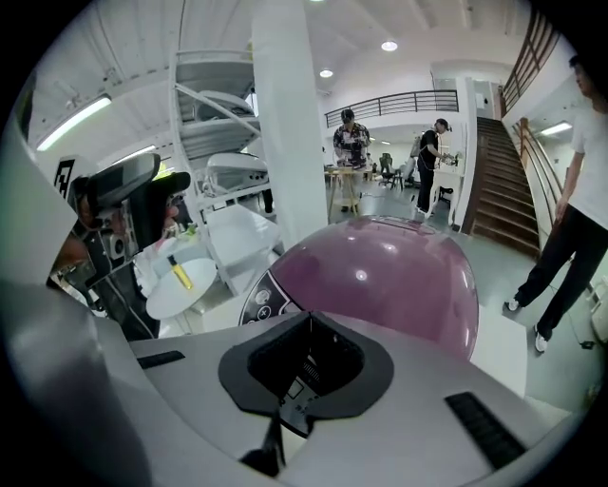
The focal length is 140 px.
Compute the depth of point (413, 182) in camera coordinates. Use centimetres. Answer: Its depth is about 408.2 cm.
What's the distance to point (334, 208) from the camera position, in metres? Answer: 2.591 m, roughly.
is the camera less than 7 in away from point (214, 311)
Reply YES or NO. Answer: NO
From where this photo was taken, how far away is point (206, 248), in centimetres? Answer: I'd estimate 121.7 cm.
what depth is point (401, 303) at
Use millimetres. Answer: The camera is 106 mm from point (401, 303).
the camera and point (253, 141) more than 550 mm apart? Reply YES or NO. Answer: YES
